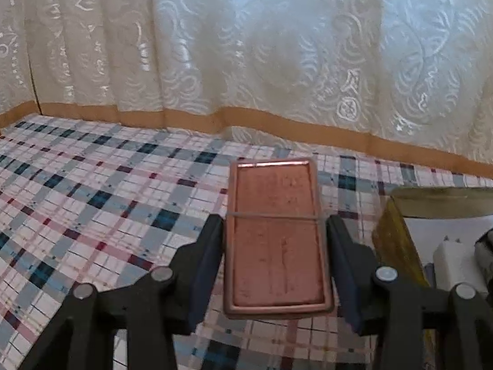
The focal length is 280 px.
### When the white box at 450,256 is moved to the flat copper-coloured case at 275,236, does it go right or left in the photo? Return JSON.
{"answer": "left"}

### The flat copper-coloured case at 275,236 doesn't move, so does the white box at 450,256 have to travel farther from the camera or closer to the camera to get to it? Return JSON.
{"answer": "closer"}

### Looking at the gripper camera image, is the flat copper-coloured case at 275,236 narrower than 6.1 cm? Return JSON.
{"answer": true}

